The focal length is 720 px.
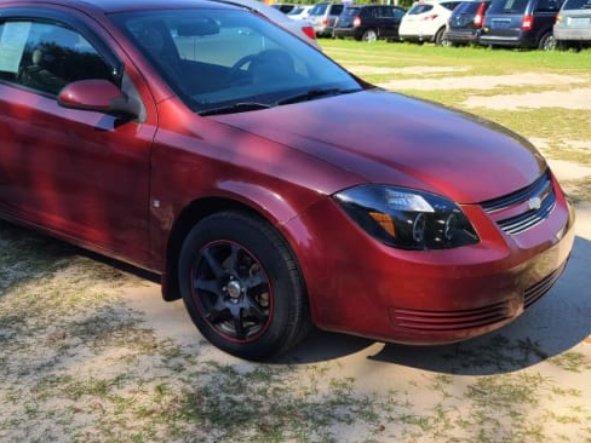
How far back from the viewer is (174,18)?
397 cm

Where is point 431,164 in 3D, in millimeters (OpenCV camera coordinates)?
(572, -245, 3094)

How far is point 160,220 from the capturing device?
3428 mm

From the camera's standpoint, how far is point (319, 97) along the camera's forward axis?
381cm

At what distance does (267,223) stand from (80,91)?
114 cm

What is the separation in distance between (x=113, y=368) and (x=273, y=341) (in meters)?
0.74

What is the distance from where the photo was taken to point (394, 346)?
3510 mm

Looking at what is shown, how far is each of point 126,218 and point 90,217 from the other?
0.28 m

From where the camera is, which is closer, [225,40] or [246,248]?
[246,248]

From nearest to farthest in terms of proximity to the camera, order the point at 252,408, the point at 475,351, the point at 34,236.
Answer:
the point at 252,408, the point at 475,351, the point at 34,236

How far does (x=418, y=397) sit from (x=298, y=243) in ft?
2.71

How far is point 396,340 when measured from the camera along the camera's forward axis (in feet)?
9.89

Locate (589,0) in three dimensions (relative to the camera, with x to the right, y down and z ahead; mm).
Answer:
(7569, -5731, 19105)

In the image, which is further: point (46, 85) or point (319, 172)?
point (46, 85)

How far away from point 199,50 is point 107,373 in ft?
5.87

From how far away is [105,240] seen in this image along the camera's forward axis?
3721 mm

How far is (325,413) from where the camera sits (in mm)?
2953

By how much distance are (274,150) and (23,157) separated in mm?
1682

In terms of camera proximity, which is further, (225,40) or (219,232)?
(225,40)

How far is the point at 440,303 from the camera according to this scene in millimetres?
2909

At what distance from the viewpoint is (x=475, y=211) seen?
9.79 ft

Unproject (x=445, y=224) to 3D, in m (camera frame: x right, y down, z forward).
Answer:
(0.59, 0.01, 2.93)

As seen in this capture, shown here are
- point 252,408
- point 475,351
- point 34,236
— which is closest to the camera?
point 252,408
